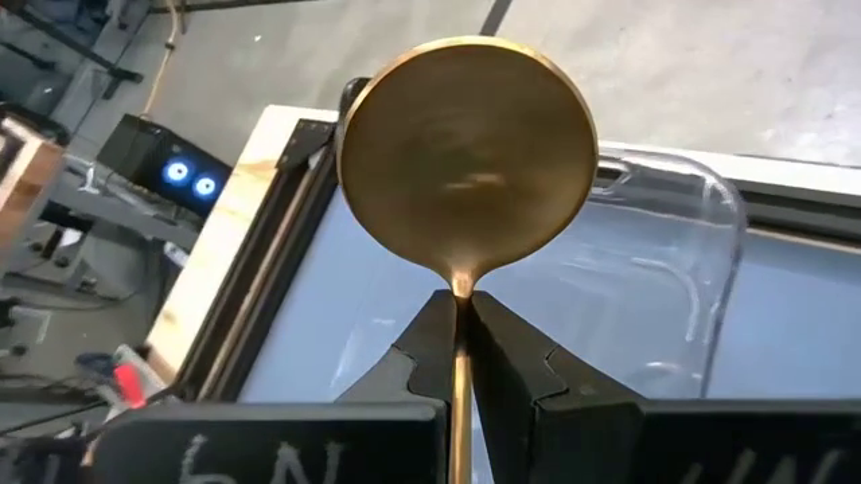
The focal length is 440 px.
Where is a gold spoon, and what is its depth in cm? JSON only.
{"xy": [467, 143], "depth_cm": 10.5}
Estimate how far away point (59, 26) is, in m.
3.51
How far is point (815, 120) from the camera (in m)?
0.97
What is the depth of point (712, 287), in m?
0.24
